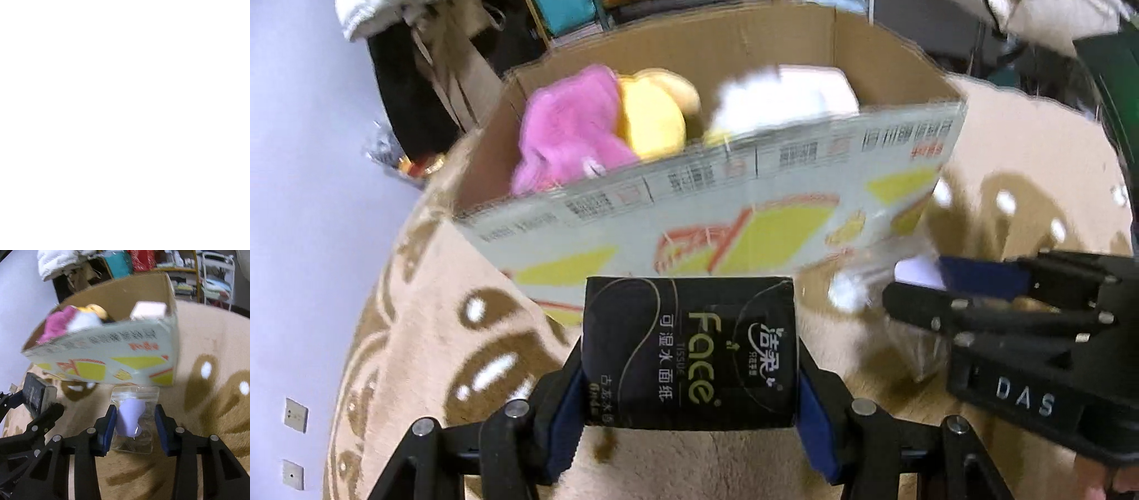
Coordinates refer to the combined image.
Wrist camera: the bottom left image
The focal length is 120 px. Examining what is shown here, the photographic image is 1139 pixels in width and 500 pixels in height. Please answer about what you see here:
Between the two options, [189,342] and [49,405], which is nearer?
[49,405]

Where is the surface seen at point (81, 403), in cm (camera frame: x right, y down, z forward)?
(-7.7, 4.8, 19.3)

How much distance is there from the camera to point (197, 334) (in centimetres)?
18.2

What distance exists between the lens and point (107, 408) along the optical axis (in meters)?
0.170

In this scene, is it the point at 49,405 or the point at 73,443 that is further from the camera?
the point at 49,405

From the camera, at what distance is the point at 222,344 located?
15.2 cm

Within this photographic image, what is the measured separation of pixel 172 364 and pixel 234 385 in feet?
0.368

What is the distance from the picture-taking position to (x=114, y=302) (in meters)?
0.198

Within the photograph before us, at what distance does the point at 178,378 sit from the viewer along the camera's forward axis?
0.513ft

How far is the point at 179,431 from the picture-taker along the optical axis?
2.78 inches

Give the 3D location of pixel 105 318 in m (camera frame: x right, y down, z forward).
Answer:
(-0.040, -0.114, 0.220)

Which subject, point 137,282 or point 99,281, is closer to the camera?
point 137,282

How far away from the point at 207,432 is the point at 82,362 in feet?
0.580

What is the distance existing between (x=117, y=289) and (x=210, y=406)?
0.237 meters

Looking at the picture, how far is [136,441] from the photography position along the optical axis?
0.134 m

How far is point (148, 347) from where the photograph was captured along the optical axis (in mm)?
95

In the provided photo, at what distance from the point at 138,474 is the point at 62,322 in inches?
10.15
